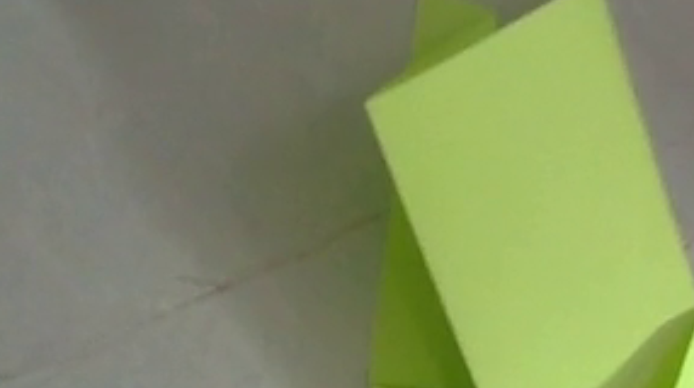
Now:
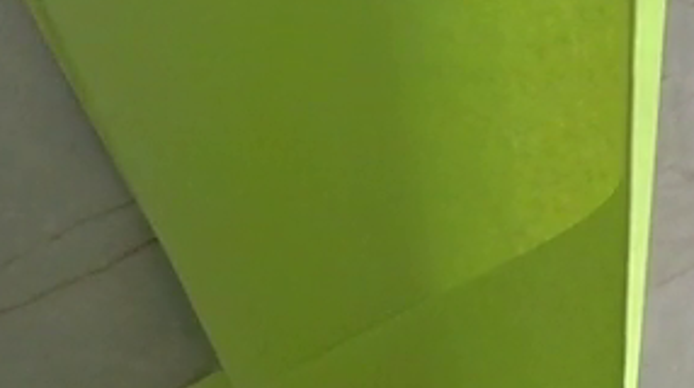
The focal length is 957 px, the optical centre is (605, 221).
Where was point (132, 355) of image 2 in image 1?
out of view
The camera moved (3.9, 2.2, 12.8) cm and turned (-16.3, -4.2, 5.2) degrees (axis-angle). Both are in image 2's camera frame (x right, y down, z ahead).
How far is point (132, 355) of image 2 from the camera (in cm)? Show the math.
In image 1: out of view, so can't triangulate
Depth by eye ≈ 9.2 cm
